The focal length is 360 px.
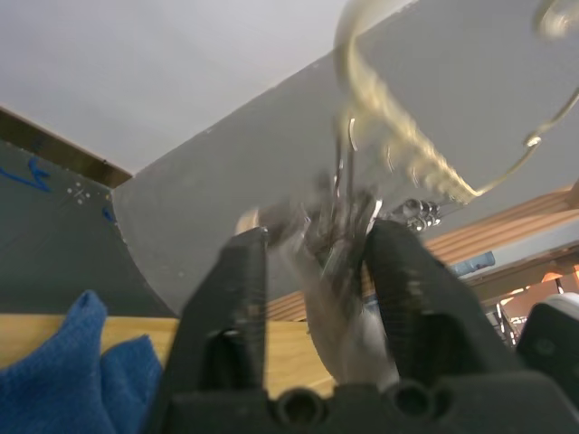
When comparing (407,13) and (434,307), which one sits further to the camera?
(407,13)

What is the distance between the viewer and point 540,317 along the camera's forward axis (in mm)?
179

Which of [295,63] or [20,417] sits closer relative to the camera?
[20,417]

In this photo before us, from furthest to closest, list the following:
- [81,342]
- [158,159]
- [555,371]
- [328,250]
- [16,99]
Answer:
1. [158,159]
2. [16,99]
3. [81,342]
4. [555,371]
5. [328,250]

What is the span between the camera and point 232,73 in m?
0.89

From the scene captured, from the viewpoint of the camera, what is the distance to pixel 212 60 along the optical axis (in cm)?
84.0

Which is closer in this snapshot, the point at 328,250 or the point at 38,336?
the point at 328,250

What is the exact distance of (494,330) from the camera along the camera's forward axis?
0.07m

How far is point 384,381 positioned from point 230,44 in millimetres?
863

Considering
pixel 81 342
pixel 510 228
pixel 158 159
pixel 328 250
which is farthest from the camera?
pixel 158 159

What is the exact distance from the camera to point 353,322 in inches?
3.79

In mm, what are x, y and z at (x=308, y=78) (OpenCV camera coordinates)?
(46, -346, 901)

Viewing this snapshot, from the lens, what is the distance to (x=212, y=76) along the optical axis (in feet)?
2.88

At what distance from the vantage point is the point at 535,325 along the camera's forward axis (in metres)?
0.18

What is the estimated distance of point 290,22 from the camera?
31.99 inches

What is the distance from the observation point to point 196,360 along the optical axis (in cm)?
6.6

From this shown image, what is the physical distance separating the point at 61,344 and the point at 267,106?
80.9 centimetres

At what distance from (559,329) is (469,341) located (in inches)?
5.91

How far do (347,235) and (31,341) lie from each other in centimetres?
21.7

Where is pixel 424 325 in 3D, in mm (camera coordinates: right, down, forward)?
(26, 22, 68)

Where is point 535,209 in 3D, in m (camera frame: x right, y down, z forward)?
(0.332, -0.006, 0.475)

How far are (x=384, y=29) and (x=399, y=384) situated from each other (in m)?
0.92

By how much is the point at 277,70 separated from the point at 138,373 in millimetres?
816
